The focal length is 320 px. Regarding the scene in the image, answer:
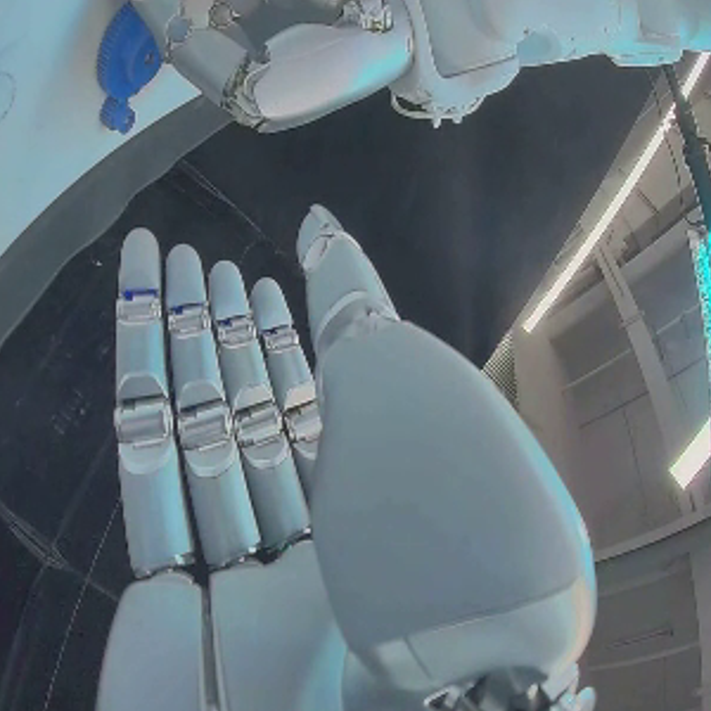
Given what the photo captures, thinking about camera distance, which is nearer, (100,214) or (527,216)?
(100,214)

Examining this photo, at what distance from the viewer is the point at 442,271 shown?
928mm

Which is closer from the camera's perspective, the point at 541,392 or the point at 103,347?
the point at 103,347

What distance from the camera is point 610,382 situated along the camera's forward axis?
2180 millimetres

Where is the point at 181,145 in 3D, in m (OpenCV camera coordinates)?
(-0.214, -0.201, 0.325)

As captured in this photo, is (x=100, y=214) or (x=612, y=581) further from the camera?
(x=612, y=581)

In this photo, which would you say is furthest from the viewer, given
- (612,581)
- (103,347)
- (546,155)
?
(612,581)

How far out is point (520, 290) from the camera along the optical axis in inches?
38.68

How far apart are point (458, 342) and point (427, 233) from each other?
33.3cm

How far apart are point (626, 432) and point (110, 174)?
291.1 centimetres

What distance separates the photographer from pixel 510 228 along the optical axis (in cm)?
87.3

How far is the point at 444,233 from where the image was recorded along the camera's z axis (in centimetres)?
87.3

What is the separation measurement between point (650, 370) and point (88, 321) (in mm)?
2944

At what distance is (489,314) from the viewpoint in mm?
1006

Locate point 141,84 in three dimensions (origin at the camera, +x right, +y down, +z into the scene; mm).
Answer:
(-150, -146, 161)

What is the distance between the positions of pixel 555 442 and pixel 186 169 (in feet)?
7.609

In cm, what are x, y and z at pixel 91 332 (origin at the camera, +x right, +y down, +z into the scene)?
(-60.7, -3.6, 59.4)

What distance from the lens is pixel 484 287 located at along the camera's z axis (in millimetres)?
959

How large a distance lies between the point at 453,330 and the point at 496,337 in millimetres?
174

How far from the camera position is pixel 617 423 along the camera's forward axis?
199.8 cm

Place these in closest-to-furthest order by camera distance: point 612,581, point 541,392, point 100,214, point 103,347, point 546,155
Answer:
point 100,214
point 103,347
point 546,155
point 612,581
point 541,392

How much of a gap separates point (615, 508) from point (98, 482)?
2763 millimetres

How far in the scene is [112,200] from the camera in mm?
244
